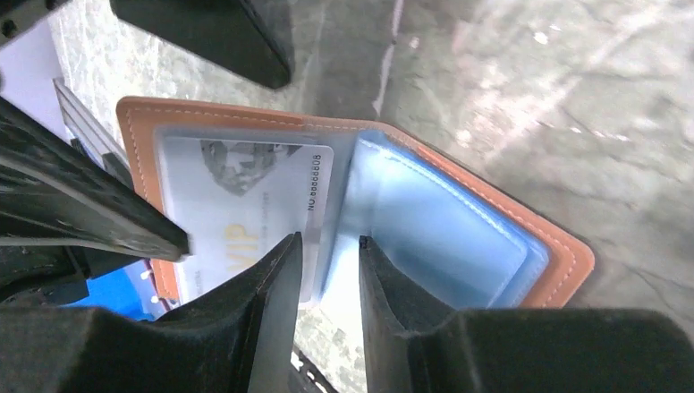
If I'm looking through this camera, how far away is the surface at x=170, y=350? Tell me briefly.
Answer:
The surface at x=170, y=350 is at a depth of 0.045 m.
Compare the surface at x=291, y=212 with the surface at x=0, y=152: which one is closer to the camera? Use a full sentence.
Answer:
Measured from the camera, the closer of the surface at x=291, y=212 and the surface at x=0, y=152 is the surface at x=0, y=152.
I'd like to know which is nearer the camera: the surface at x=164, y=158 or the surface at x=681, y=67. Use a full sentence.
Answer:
Of the surface at x=164, y=158 and the surface at x=681, y=67, the shallower in depth is the surface at x=681, y=67.
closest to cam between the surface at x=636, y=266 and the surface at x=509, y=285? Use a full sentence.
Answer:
Looking at the surface at x=636, y=266 and the surface at x=509, y=285, what sits nearer the lens is the surface at x=636, y=266.
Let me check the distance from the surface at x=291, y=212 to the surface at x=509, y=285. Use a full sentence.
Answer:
In the real scene, the surface at x=291, y=212 and the surface at x=509, y=285 are separated by 0.078 m, point to point.
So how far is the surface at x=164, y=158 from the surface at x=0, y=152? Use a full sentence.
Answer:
The surface at x=0, y=152 lies at a distance from the surface at x=164, y=158 of about 0.047 m.
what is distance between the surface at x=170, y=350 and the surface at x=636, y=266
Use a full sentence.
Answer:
The surface at x=170, y=350 and the surface at x=636, y=266 are 0.102 m apart.
